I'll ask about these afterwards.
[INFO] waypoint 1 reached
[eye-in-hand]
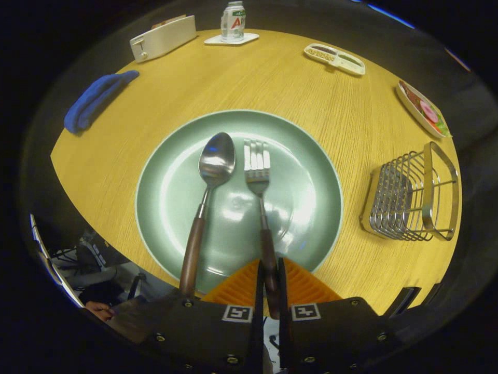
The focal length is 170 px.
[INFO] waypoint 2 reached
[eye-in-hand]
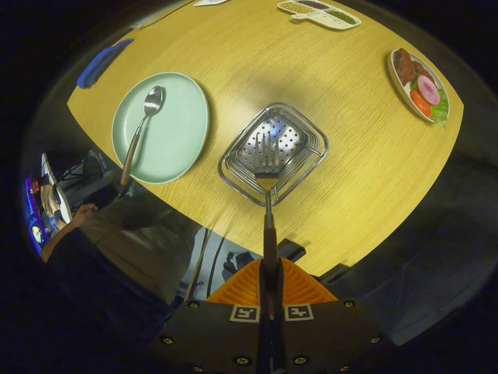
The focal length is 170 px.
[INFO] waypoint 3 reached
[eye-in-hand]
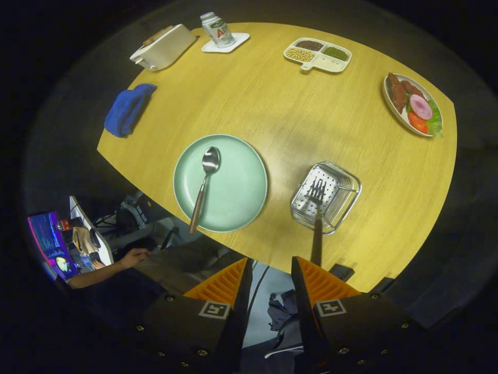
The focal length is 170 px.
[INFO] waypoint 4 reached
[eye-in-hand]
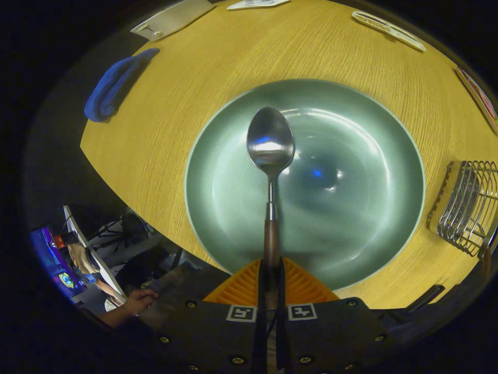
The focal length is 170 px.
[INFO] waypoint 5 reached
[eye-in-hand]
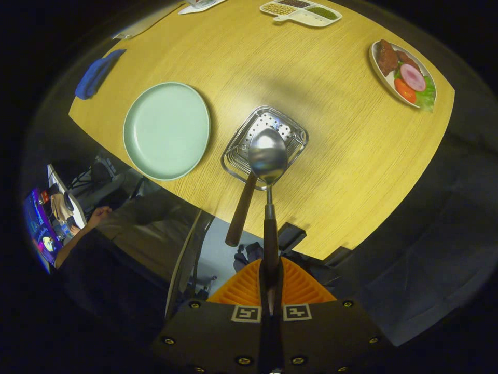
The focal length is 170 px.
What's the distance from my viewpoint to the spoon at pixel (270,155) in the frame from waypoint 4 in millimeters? 139 mm.
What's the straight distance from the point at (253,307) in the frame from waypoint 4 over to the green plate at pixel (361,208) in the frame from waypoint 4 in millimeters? 129 mm.
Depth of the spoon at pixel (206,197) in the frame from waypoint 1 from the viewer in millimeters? 167 mm.
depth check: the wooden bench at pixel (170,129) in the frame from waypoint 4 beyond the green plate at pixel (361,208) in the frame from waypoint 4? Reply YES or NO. YES.
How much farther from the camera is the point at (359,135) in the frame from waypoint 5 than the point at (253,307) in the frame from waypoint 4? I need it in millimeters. 185 mm.
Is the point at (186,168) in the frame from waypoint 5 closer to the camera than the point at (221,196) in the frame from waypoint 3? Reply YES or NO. YES.
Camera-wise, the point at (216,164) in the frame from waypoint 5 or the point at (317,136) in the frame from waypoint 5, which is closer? The point at (317,136) in the frame from waypoint 5.
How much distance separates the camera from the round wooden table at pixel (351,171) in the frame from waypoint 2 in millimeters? 245 mm.
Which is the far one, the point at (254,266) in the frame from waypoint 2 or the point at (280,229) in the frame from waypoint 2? The point at (280,229) in the frame from waypoint 2.
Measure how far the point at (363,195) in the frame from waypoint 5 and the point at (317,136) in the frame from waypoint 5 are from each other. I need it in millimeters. 176 mm.
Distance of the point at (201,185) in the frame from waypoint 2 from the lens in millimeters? 291 mm.
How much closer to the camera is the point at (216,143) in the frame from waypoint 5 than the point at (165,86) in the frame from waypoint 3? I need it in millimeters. 90 mm.
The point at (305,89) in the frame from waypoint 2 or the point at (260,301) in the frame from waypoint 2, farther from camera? The point at (305,89) in the frame from waypoint 2.
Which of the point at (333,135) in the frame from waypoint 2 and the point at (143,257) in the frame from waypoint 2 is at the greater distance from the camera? The point at (143,257) in the frame from waypoint 2.
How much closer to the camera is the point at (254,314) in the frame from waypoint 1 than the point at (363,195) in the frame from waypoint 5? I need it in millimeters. 238 mm.
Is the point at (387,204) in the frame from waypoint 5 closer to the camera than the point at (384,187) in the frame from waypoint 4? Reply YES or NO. NO.
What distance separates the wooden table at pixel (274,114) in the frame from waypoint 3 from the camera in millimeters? 322 mm.
